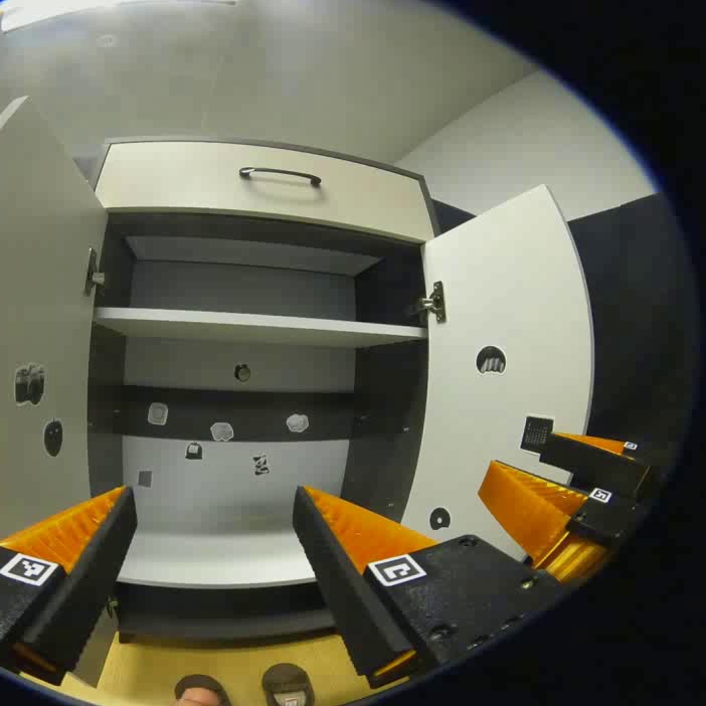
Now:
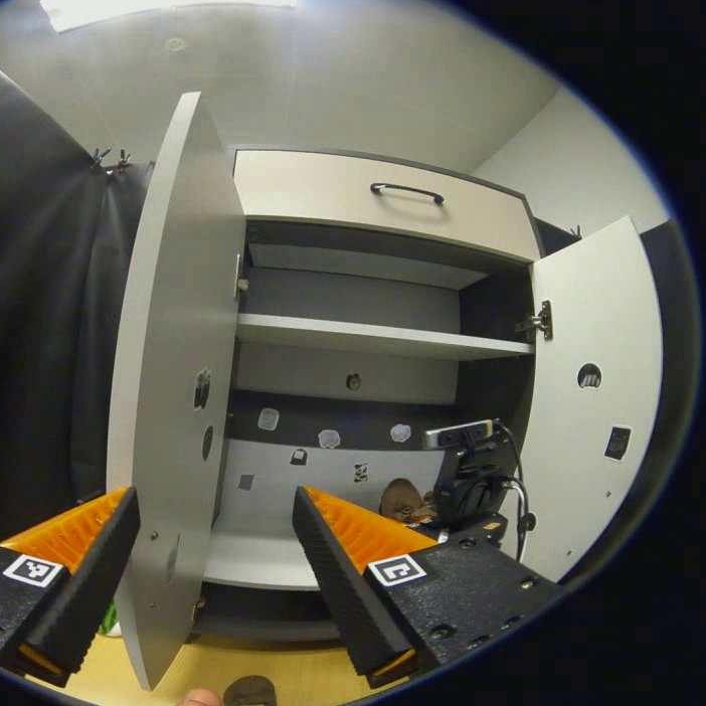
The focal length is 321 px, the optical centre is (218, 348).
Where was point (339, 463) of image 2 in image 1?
[236, 456]
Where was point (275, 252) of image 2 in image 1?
[154, 244]
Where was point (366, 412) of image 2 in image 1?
[261, 403]
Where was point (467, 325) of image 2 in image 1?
[362, 311]
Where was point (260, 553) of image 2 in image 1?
[173, 551]
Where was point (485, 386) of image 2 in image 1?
[384, 373]
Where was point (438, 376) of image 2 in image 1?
[335, 364]
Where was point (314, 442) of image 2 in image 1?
[207, 435]
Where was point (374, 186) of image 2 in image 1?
[243, 171]
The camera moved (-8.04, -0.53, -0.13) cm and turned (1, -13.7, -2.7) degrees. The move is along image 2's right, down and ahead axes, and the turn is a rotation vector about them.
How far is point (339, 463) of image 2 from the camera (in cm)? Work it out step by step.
Match in image 1: (236, 456)
Lens distortion: too large to triangulate
Depth ≈ 59.7 cm
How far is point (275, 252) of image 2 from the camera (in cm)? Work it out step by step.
Match in image 1: (154, 244)
Lens distortion: too large to triangulate
Depth ≈ 55.2 cm
